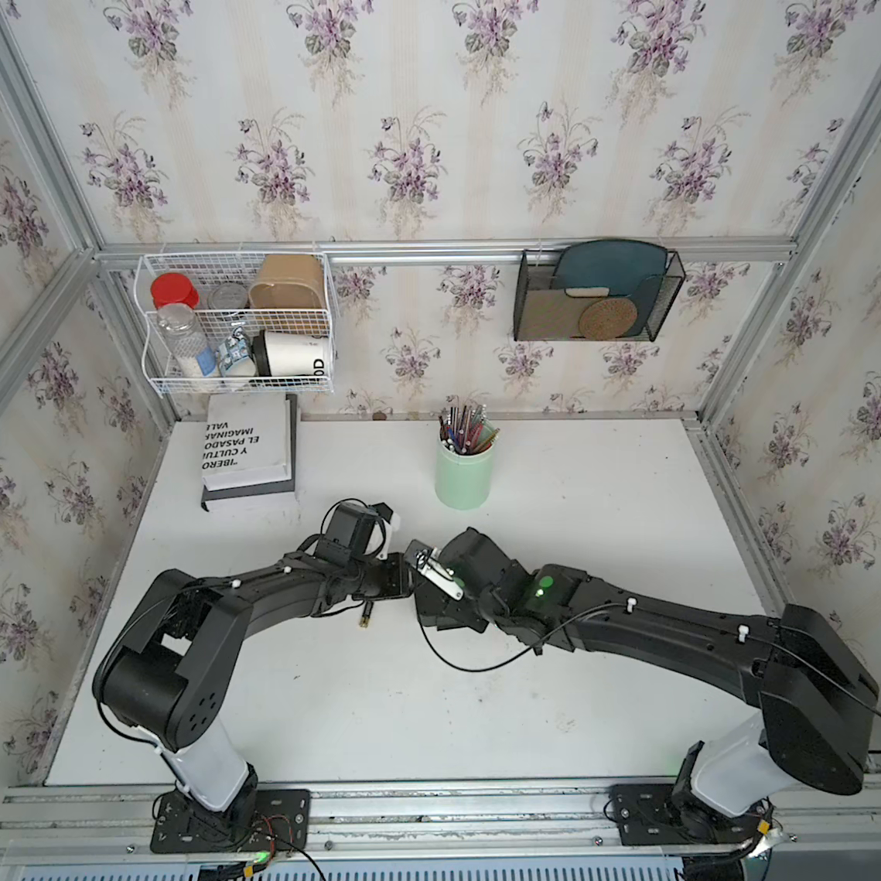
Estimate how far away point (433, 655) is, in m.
0.633
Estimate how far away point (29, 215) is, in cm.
83.1
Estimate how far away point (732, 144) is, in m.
0.863
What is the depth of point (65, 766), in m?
0.797
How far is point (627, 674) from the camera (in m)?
0.879
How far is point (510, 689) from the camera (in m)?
0.866
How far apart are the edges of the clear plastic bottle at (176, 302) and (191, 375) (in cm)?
11.7
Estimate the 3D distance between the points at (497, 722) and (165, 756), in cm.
47.2
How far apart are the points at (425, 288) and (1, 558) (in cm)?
79.3
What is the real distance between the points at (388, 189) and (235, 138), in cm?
24.1
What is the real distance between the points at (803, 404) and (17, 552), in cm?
129.0
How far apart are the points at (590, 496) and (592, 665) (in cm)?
33.1
